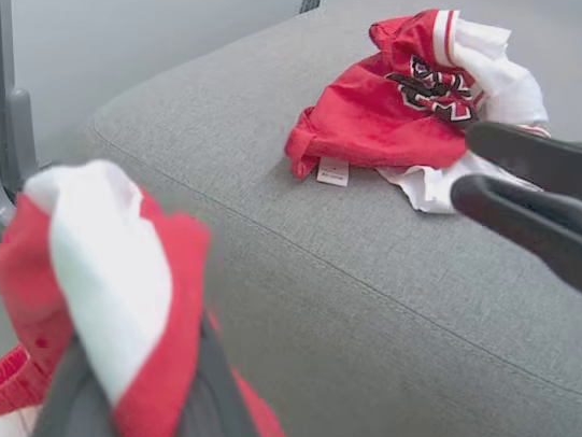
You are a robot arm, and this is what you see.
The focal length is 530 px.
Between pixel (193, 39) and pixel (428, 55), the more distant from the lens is pixel (193, 39).
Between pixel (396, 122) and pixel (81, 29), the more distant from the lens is pixel (81, 29).
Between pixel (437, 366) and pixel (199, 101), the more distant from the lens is pixel (199, 101).
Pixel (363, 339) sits 16 inches from the camera.
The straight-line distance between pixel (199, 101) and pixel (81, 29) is 14 inches.
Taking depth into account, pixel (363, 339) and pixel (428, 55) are 10 inches apart.
